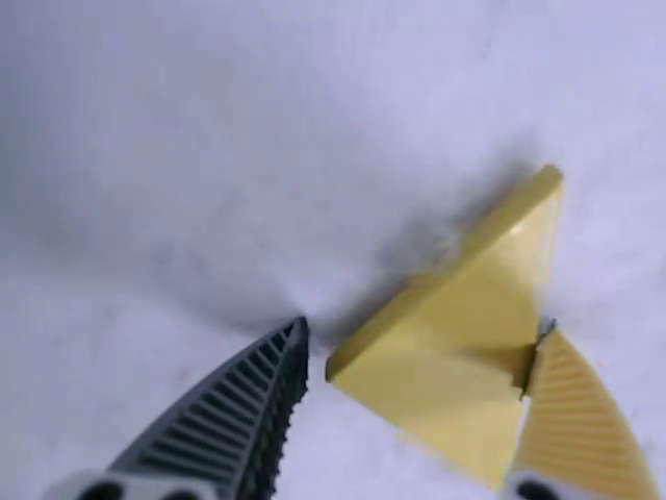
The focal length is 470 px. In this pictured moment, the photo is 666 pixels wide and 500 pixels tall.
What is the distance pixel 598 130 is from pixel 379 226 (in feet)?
0.153

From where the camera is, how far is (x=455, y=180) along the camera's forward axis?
0.320 ft

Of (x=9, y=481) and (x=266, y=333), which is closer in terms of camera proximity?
(x=266, y=333)

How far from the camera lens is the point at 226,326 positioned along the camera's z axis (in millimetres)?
117

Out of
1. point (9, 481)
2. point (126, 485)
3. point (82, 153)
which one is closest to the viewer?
point (126, 485)

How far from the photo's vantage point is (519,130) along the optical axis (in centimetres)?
9.2

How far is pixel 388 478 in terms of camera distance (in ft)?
0.468

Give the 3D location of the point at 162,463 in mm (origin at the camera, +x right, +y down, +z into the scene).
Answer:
(-29, 36, 80)

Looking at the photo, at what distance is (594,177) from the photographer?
0.317ft

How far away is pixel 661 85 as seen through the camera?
0.288 ft

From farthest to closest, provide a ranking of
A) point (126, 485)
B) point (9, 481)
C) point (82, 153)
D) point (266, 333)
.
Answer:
point (9, 481) > point (266, 333) > point (82, 153) > point (126, 485)

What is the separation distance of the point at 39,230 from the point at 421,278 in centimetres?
8.7

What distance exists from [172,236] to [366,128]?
4.9 centimetres

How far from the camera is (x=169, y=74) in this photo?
0.292ft

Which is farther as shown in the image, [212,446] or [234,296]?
[234,296]

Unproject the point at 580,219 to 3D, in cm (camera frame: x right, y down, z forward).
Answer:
(5.3, -0.7, 10.1)

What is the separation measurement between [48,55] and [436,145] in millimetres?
76

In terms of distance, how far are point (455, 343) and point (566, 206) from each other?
3.8 cm

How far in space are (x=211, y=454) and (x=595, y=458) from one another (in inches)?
2.68

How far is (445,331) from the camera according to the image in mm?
108

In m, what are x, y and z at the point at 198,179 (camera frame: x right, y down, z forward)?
(-0.028, -0.015, 0.099)

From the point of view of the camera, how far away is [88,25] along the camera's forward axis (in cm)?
8.5

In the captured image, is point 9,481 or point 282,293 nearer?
point 282,293
